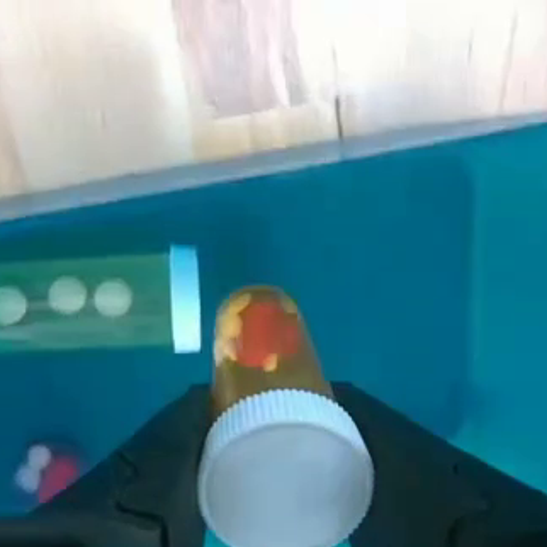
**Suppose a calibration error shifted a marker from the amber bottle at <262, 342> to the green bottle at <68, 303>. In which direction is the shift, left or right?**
left

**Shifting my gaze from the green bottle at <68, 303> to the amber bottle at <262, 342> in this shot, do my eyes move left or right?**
right

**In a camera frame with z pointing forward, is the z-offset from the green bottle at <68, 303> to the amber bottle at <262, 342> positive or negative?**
negative

